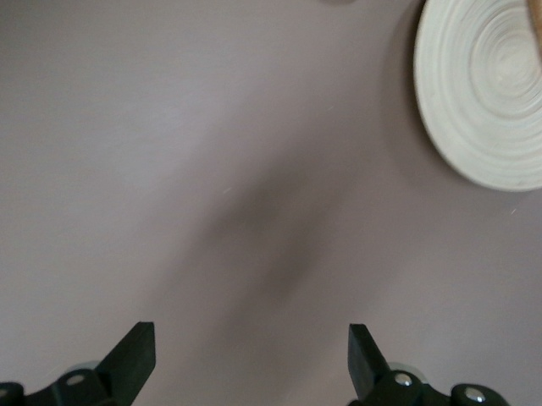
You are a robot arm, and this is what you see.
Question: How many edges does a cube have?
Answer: A cube has twelve edges.

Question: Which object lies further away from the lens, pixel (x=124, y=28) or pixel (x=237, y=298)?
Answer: pixel (x=237, y=298)

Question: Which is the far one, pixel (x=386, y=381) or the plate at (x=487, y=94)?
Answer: plate at (x=487, y=94)

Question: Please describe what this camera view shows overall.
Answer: The view looks onto a smooth, pale greyish surface with soft shadows across it. A whitish object with fine circular rings is partly visible at the upper right, with a bit of something brown on it. Two black gripper fingers reach in from the bottom corners.

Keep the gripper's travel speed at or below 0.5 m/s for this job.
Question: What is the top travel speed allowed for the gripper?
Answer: 0.5 m/s

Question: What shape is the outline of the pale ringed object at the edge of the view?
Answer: Round, partly cut off

